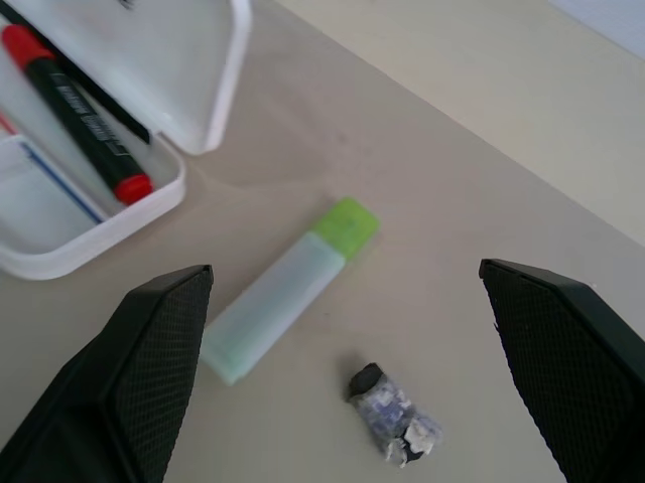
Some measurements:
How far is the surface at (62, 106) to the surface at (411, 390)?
My estimate is 20.6 cm.
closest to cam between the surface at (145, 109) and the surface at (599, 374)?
The nearer one is the surface at (599, 374).
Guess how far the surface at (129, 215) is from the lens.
16.7 cm, roughly.
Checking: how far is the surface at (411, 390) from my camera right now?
Roughly 17.3 cm from the viewpoint.
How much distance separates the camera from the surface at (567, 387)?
The surface at (567, 387) sits about 6.9 cm away.
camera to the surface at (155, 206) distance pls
Roughly 17.8 cm from the viewpoint.
